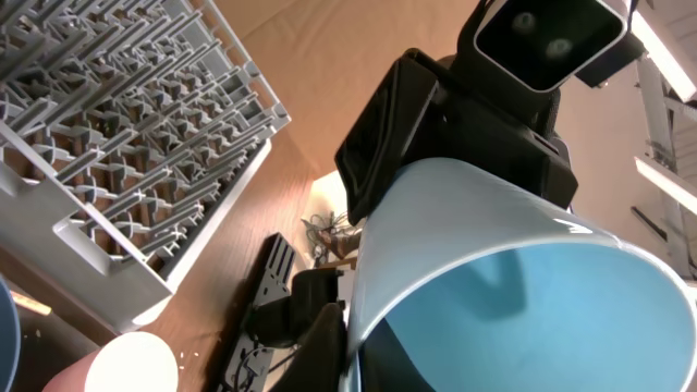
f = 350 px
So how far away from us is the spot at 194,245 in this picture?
Roughly 18.5 inches from the viewpoint.
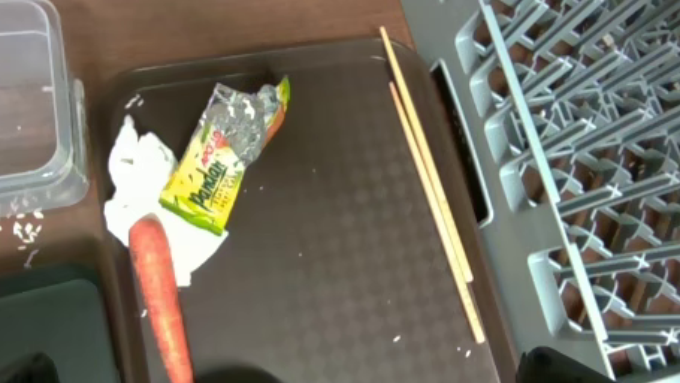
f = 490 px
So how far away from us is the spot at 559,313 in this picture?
Roughly 14.5 inches from the viewpoint.
